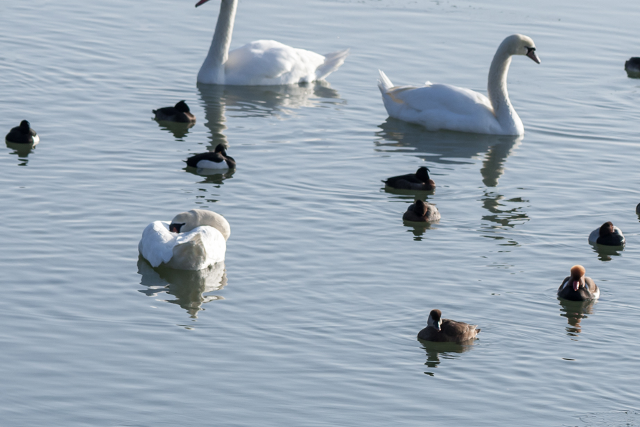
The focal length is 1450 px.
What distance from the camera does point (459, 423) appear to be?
11870 millimetres

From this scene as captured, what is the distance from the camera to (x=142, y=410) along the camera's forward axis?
11.9 m

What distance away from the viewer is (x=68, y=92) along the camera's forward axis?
2177 cm

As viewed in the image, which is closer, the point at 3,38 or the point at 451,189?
the point at 451,189

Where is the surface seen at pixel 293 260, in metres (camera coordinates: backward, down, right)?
(-15.67, 0.50, -0.28)

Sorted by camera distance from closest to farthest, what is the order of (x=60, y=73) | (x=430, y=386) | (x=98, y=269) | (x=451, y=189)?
(x=430, y=386), (x=98, y=269), (x=451, y=189), (x=60, y=73)

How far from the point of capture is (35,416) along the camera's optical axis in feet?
38.5

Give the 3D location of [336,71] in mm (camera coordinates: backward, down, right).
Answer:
(-24996, -2443, 287)

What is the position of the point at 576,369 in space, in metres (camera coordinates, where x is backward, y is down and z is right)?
(-13.06, 1.41, 2.32)

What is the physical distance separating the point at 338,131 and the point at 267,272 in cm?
643

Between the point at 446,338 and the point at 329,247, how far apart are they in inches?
122

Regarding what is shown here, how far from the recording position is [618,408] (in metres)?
12.2

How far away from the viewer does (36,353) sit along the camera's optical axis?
42.4 ft

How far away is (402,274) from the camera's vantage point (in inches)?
608

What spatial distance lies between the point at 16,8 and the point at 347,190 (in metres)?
9.95

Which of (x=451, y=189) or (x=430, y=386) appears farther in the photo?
(x=451, y=189)

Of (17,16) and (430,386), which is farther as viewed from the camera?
(17,16)

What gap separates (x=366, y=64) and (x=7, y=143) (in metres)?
7.35

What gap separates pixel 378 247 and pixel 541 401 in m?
4.38

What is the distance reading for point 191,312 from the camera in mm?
14433

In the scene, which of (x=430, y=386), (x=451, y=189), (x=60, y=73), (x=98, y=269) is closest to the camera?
(x=430, y=386)

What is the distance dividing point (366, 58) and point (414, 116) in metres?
3.49

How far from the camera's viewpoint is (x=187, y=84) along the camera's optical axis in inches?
922
